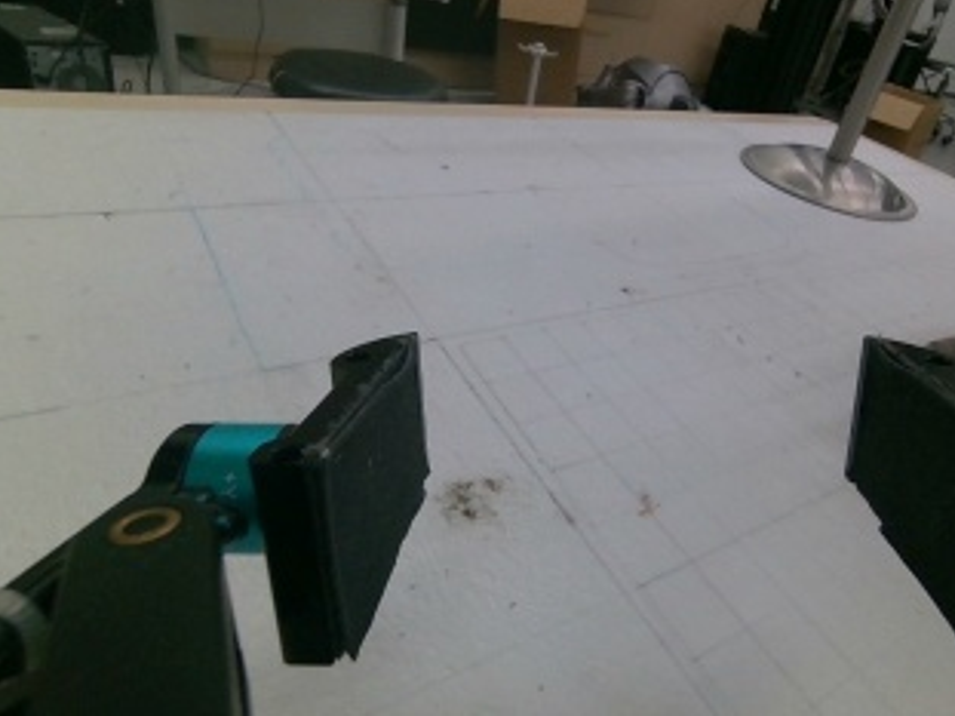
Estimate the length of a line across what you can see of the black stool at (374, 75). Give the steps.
Real size ≈ 29.7 cm
Opposite edges: (271, 75), (431, 75)
Apparent size = 431 - 271 = 160 px
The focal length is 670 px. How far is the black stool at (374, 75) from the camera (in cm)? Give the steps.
Depth = focal length * real size / apparent size = 670 * 29.7 / 160 = 124.4 cm
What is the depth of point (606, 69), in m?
2.880
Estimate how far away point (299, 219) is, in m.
0.317
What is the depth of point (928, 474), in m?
0.086
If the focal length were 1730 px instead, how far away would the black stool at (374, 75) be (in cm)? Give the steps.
Depth = focal length * real size / apparent size = 1730 * 29.7 / 160 = 321.1 cm
